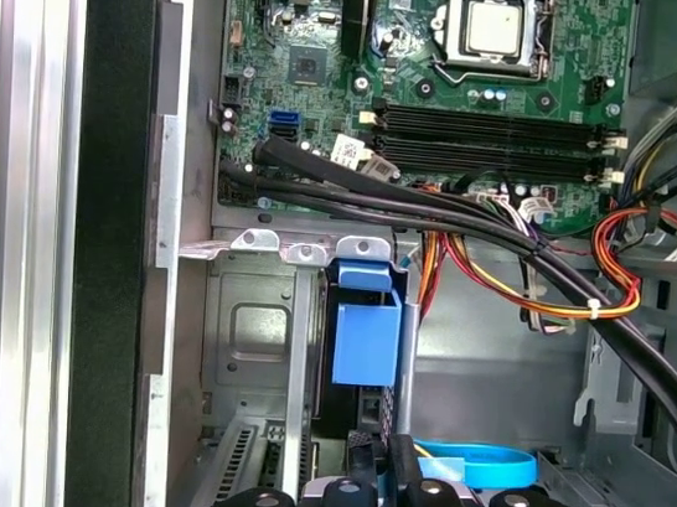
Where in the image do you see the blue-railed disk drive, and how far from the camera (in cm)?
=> (x=363, y=341), 16 centimeters
